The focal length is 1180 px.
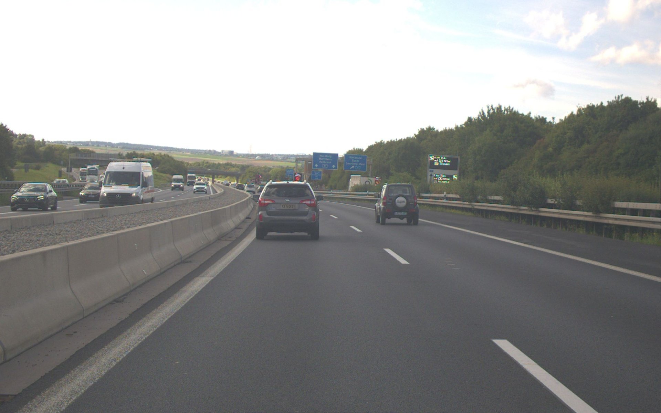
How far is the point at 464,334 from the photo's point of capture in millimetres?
12573

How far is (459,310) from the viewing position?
14629 millimetres

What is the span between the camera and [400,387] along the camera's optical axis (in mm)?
9145

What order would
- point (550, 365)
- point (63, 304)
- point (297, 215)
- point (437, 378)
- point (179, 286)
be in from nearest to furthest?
point (437, 378) → point (550, 365) → point (63, 304) → point (179, 286) → point (297, 215)

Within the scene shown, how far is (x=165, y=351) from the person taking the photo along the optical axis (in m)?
10.8

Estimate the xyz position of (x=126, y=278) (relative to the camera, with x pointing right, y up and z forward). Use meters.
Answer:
(-2.84, -1.06, 16.61)

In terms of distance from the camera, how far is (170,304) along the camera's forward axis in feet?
49.9

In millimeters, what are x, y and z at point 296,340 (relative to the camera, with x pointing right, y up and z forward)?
(-315, -1375, 11772)

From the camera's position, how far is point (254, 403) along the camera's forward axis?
837 cm

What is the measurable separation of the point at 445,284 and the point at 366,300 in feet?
9.65

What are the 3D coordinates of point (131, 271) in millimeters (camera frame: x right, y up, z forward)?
(-2856, -992, 17125)

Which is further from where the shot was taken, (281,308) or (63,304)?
(281,308)

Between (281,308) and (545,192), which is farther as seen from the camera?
(545,192)

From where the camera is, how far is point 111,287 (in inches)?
607

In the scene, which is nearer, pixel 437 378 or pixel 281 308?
pixel 437 378

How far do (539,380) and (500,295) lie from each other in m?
7.56

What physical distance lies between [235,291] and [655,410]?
31.3ft

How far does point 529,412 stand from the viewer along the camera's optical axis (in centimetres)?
811

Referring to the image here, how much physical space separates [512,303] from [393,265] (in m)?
7.63

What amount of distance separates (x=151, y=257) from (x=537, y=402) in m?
11.9

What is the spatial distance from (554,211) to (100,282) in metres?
36.1

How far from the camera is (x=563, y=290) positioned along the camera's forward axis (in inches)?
696

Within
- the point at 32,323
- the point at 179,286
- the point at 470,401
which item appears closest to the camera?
the point at 470,401
